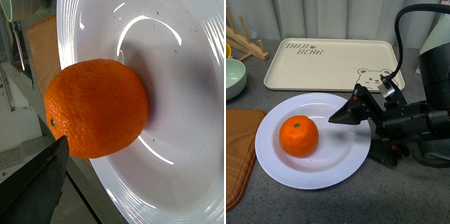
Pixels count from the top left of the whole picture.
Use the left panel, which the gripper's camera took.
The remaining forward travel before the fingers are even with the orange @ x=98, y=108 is 4.0 cm.
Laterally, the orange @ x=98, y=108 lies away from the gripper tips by 3.2 cm left.
